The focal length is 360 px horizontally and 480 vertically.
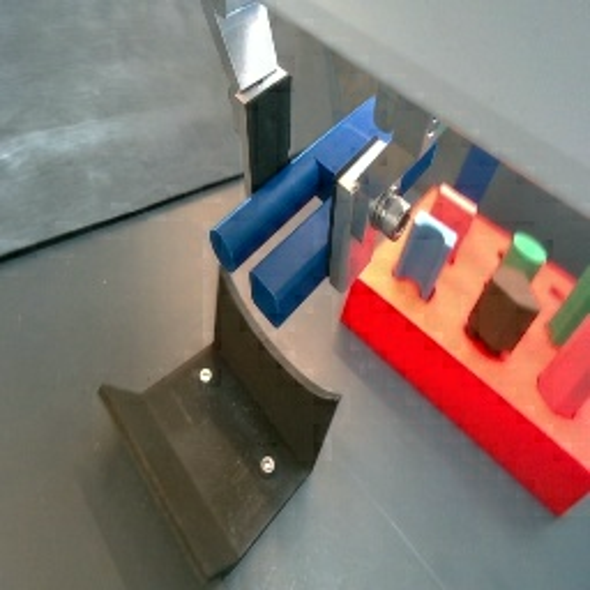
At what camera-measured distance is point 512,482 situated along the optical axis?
31.2 centimetres

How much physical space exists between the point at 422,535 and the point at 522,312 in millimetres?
156

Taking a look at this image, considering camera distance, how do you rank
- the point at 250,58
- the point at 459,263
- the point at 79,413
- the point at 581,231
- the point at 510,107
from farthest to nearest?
the point at 581,231, the point at 459,263, the point at 79,413, the point at 250,58, the point at 510,107

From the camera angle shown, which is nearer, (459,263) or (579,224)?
(459,263)

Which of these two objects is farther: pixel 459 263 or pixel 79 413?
pixel 459 263

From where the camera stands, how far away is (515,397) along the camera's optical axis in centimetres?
30.0

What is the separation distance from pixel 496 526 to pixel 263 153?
0.29 meters

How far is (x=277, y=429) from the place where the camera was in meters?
0.28

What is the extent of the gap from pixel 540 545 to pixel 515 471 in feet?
0.14

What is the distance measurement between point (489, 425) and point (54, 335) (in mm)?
378

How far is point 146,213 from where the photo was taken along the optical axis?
0.42 m

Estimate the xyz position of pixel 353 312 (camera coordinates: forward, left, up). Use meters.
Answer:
(0.368, -0.067, -0.013)

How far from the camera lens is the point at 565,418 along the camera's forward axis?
0.980 ft

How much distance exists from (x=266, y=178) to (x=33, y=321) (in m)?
0.26

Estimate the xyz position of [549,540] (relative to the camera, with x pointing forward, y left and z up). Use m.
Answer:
(0.289, -0.212, -0.149)

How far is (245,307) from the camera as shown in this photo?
278mm

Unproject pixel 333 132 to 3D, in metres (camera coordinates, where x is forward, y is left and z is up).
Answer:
(0.165, -0.021, 0.056)

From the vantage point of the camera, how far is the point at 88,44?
388mm

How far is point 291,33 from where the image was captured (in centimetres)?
58.5

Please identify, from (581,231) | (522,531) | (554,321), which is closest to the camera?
(522,531)

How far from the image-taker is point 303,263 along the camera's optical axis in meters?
0.13

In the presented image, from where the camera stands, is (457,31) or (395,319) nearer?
(457,31)
